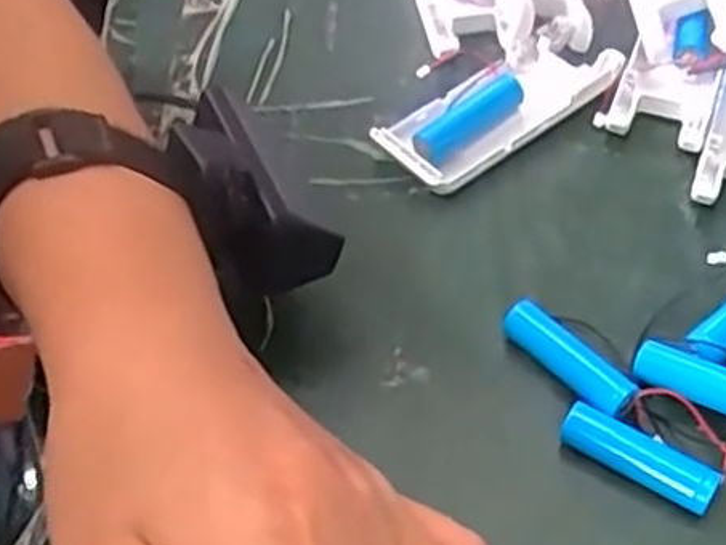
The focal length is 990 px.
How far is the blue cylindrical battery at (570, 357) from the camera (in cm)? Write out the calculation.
Edge pixels: (506, 311), (625, 405)
Actual size ~ 5.1 cm
Size in the image = sqrt((625 - 506)**2 + (405 - 311)**2) = 152 px
Depth = focal length * actual size / size in the image = 990 * 5.1 / 152 = 33.2 cm
